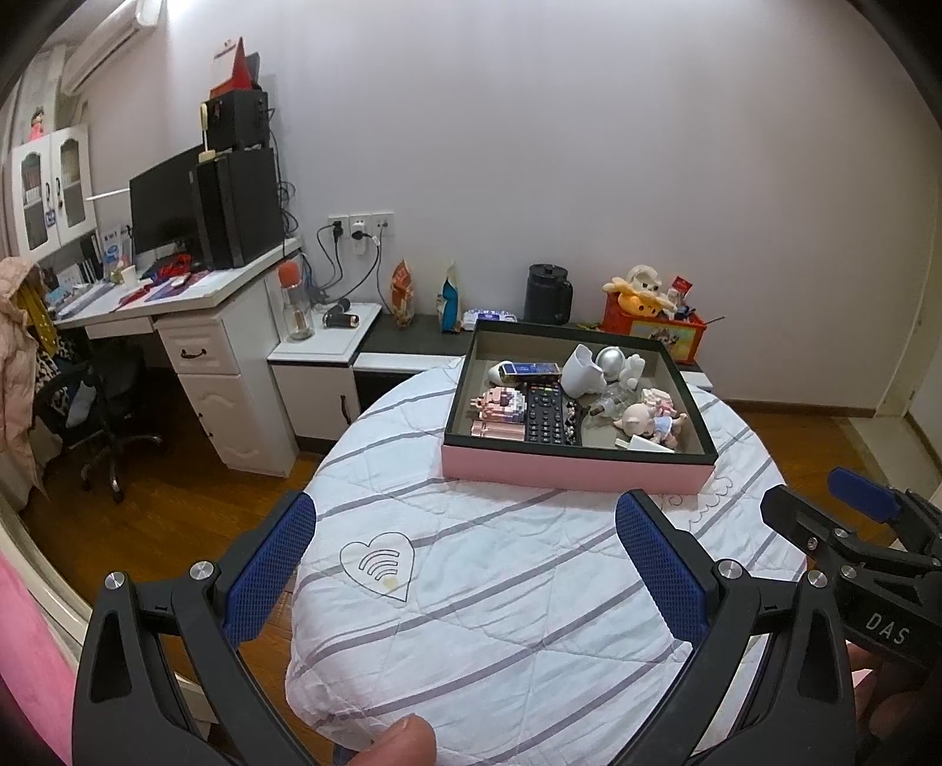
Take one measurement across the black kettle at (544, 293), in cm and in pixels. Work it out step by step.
Real size ≈ 15.3 cm
Edges: (525, 291), (572, 296)
Size in the image = √((572 − 525)² + (296 − 291)²) = 47 px
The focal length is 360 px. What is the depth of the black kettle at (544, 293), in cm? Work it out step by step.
Distance from the camera = focal length × real size ÷ size in the image = 360 × 15.3 ÷ 47 = 117.2 cm
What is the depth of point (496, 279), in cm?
124.6
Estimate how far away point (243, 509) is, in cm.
108.0
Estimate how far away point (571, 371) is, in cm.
43.6
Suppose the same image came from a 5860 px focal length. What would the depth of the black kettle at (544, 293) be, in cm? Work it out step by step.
Distance from the camera = focal length × real size ÷ size in the image = 5860 × 15.3 ÷ 47 = 1907.6 cm
